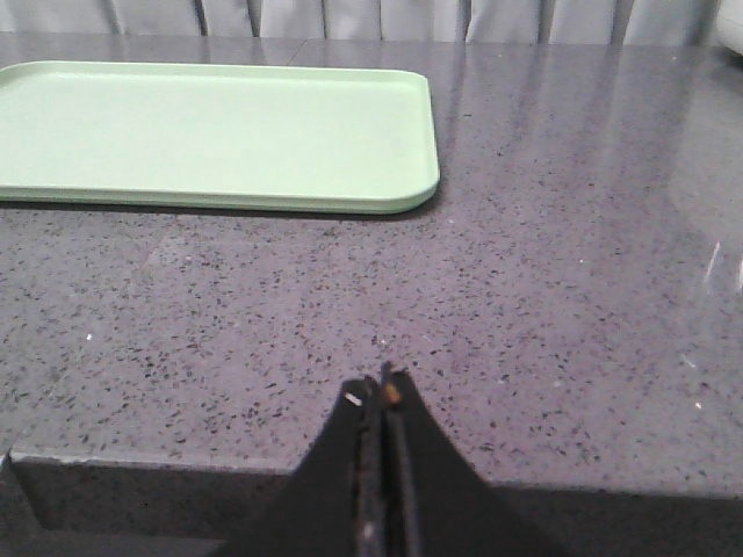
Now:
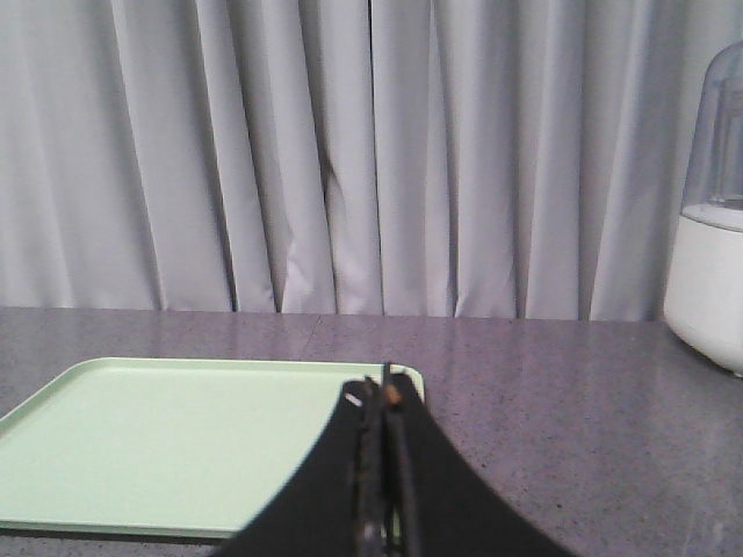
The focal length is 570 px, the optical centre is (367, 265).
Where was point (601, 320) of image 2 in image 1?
[637, 45]
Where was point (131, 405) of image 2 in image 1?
[80, 101]
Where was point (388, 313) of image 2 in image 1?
[386, 38]
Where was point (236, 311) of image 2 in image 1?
[206, 34]
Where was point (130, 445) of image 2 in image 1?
[78, 132]
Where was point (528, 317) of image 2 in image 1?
[553, 39]
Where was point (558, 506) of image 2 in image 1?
[590, 186]
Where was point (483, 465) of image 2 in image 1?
[500, 155]
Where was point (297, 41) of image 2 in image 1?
out of view
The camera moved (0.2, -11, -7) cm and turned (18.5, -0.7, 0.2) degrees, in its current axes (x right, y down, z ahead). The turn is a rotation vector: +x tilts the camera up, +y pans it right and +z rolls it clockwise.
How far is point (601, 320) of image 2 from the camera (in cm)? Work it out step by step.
Match in image 1: (637, 45)
Lens distortion: small
Without the rotation = (637, 45) rotated by (-18.5, 0.7, -0.2) degrees = (627, 238)
Shift in y = 238 - 320 = -82 px
Pixels from centre = 238 - 265 = -27 px
Depth = (focal length · move down - pixels from centre · move ahead) / shift = (570 · (-11) - (-27) · (-7)) / (-82) = (-6270 - 189) / (-82) = -6459 / (-82) = 78.8 cm
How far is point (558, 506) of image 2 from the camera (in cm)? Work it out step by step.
Match in image 1: (590, 186)
Lens distortion: small
Without the rotation = (590, 186) rotated by (-18.5, 0.7, -0.2) degrees = (600, 371)
Shift in y = 371 - 506 = -135 px
Pixels from centre = 371 - 265 = 106 px
Depth = (focal length · move down - pixels from centre · move ahead) / shift = (570 · (-11) - 106 · (-7)) / (-135) = (-6270 - (-742)) / (-135) = -5528 / (-135) = 40.9 cm
